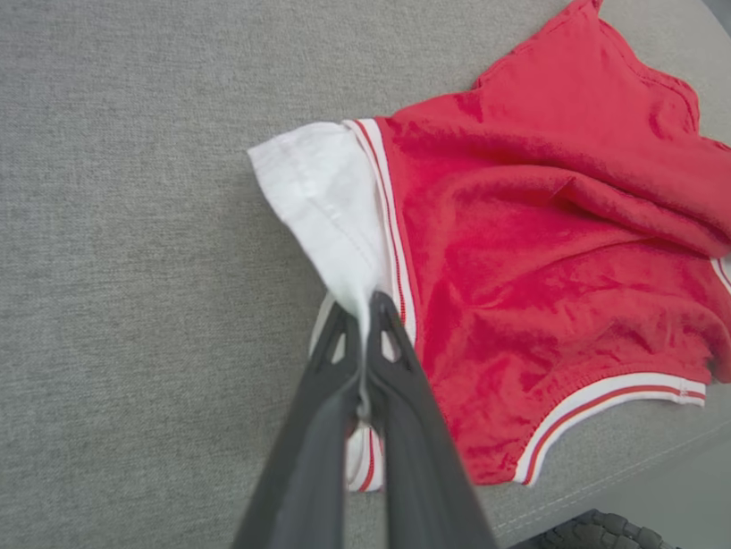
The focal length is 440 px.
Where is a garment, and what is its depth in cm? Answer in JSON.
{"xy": [580, 243], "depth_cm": 23.5}
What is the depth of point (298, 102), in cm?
21.5
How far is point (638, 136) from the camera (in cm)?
30.0
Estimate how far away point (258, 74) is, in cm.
21.2
